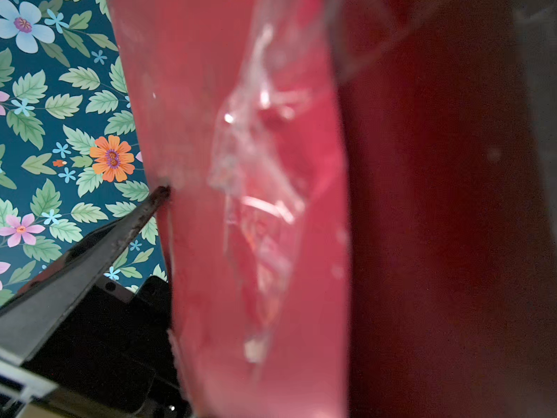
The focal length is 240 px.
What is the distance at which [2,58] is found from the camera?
17.01 inches

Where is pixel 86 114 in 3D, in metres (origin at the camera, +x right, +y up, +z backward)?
(-0.440, 0.203, -0.518)

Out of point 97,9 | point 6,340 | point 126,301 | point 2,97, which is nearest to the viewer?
point 6,340

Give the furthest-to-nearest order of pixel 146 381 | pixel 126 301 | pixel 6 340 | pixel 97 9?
pixel 97 9 > pixel 126 301 > pixel 146 381 > pixel 6 340

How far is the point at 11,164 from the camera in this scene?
462mm

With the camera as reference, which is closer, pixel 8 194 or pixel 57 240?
pixel 8 194

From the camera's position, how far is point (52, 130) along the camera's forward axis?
489 mm

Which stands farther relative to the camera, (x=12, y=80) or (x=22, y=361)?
(x=12, y=80)

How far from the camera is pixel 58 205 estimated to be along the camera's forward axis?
51.5 cm

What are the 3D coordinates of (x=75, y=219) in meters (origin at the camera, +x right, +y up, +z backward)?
(-0.475, -0.023, -0.537)

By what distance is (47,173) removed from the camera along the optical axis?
1.626ft

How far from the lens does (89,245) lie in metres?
0.104

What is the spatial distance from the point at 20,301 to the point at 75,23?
0.662 metres

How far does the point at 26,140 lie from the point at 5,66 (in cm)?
13.2

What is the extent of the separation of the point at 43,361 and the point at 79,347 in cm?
1.2

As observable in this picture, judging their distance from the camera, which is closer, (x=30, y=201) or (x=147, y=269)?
(x=30, y=201)

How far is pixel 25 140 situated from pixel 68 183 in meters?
0.104

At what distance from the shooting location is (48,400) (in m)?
0.100

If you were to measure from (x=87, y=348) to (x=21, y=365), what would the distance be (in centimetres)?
2.2

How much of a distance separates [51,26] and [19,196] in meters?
0.336

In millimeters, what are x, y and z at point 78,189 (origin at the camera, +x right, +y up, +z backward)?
(-466, 42, -532)

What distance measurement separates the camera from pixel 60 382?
0.315 feet

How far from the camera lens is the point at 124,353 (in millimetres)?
118
